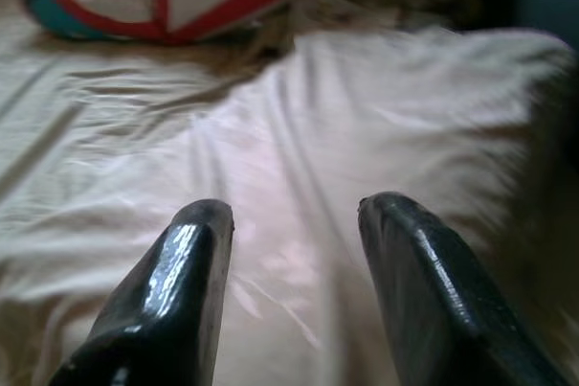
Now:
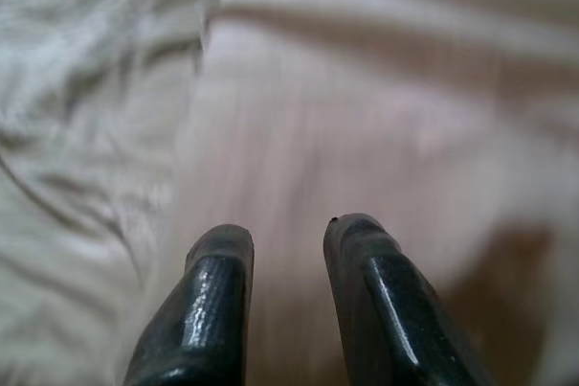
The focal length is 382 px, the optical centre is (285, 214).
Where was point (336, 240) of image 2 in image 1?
on the gripper
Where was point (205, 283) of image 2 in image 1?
on the gripper
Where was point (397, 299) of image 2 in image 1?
on the gripper
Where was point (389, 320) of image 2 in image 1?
on the gripper
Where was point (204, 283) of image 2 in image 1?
on the gripper
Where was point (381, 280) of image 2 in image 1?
on the gripper
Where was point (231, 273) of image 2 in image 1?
on the gripper
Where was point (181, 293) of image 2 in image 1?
on the gripper
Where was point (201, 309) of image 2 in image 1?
on the gripper
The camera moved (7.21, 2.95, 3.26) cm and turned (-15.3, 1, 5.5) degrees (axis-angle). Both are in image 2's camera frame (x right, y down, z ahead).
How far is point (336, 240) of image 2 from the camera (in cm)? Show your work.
Match in image 1: it moves with the camera, so can't triangulate
Estimated depth ≈ 9.4 cm
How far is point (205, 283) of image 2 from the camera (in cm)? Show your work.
Match in image 1: it moves with the camera, so can't triangulate
Estimated depth ≈ 6.5 cm
